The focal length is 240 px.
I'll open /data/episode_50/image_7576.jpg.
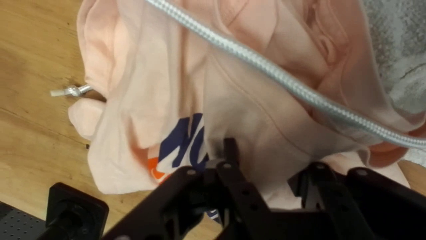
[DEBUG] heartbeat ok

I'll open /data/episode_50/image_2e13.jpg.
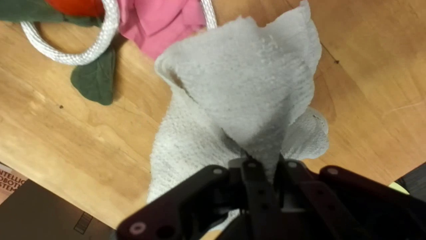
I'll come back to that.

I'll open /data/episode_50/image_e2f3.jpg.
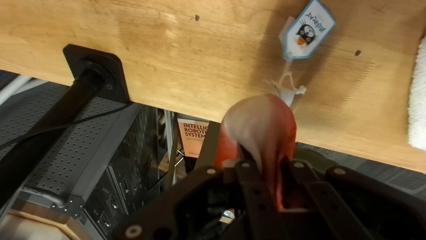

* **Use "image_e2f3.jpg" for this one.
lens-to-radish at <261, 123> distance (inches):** 6.2
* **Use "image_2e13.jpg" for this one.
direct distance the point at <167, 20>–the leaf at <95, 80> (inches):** 4.7
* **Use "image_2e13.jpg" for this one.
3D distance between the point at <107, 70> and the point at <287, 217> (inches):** 11.2
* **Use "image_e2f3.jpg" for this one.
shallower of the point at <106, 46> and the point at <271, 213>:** point at <271, 213>
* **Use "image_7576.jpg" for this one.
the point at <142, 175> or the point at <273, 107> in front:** point at <273, 107>
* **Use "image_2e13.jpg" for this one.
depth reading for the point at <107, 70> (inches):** 12.0
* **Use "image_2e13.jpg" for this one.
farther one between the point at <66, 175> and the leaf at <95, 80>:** point at <66, 175>
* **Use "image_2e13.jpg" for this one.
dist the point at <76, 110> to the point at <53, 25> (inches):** 4.4
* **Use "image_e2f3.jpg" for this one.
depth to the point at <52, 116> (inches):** 10.6
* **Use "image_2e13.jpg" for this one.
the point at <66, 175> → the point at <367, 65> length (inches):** 18.6
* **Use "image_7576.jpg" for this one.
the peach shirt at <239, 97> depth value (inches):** 4.8
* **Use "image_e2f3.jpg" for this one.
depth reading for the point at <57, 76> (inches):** 14.5
